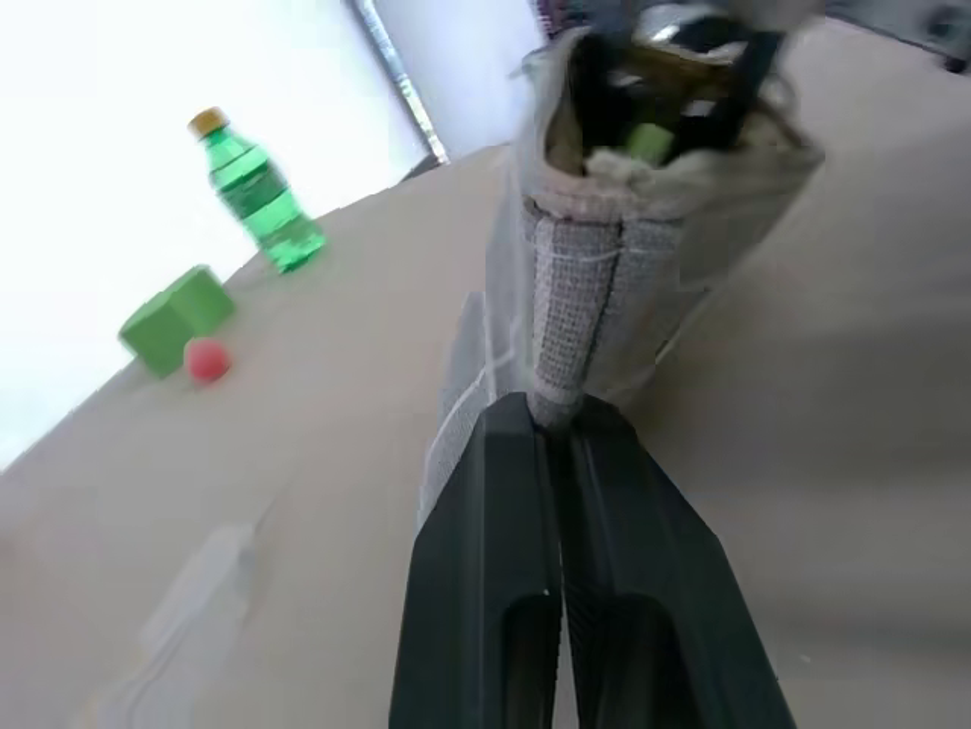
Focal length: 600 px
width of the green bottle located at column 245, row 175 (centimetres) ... 5.9
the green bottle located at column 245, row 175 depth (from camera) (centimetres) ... 57.4
